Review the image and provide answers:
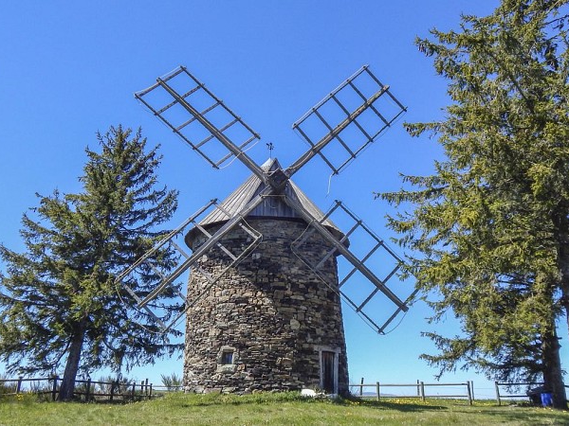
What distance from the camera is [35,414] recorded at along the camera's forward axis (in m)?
13.2

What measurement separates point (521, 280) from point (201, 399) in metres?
11.1

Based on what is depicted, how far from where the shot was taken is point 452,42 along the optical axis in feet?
39.1

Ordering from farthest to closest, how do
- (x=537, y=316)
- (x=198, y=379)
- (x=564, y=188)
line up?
(x=198, y=379) → (x=537, y=316) → (x=564, y=188)

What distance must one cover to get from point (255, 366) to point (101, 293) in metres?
5.96

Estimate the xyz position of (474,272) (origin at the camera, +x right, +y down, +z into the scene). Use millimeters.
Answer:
(4318, 1348, 11626)

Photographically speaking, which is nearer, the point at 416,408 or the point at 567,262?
the point at 567,262

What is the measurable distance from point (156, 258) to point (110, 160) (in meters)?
4.83

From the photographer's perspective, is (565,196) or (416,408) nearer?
(565,196)

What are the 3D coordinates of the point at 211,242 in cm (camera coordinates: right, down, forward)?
(-243, 100, 1726)

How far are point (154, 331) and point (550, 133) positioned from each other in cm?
1464

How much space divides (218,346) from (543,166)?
11087 mm

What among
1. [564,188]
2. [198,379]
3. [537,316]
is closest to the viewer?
[564,188]

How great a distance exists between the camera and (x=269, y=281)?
16901 mm

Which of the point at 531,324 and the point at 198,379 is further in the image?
the point at 198,379

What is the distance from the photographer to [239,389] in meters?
15.8

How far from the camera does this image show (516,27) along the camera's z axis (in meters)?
11.2

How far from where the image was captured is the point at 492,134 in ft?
34.7

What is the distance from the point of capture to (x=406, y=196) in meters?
15.0

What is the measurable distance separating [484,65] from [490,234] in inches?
150

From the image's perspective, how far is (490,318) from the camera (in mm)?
14615

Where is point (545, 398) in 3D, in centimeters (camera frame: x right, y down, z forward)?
(872, 619, 1705)

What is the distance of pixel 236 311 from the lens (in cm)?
1678
